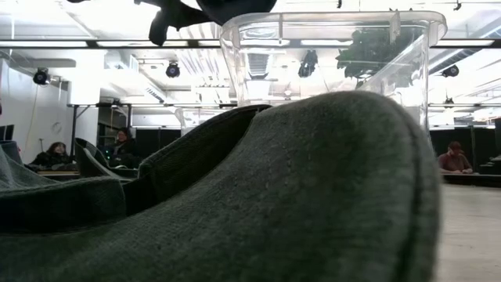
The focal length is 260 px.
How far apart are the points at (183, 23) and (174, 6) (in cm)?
3.5
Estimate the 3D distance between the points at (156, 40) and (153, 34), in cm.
1.1
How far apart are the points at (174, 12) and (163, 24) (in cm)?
3.5
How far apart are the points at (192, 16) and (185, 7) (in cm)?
2.6
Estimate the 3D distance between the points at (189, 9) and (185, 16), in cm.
2.6
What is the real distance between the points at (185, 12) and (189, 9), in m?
0.015
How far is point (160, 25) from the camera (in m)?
0.459
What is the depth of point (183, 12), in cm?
46.1
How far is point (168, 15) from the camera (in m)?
0.444
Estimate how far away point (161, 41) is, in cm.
47.4
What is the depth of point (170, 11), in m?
0.443
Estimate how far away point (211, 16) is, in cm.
49.1
